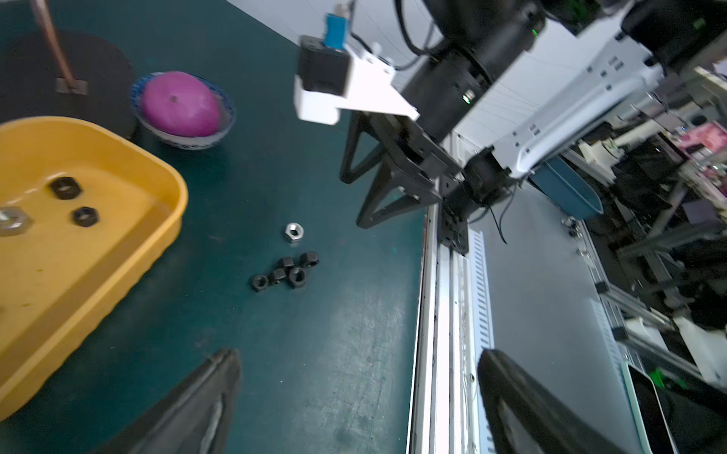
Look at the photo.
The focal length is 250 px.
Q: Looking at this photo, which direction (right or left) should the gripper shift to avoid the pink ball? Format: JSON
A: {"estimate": "right"}
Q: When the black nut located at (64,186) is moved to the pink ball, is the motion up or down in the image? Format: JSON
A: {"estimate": "up"}
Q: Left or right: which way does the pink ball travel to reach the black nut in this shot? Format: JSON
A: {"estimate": "left"}
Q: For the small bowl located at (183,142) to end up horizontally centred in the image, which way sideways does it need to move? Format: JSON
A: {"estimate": "right"}
